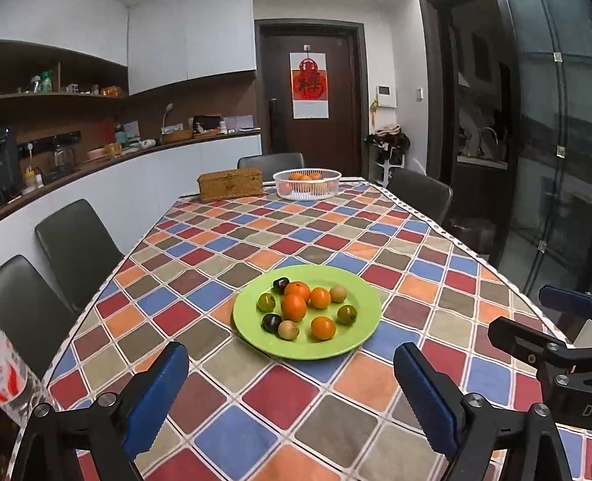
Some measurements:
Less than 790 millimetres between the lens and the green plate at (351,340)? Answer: yes
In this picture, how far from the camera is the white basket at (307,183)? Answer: 914 millimetres
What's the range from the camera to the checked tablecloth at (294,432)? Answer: 220 millimetres
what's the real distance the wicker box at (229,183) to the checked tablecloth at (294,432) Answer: 929 millimetres
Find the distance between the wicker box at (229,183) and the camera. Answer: 1010 millimetres
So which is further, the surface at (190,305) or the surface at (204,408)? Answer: the surface at (190,305)
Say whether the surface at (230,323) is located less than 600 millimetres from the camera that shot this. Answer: yes
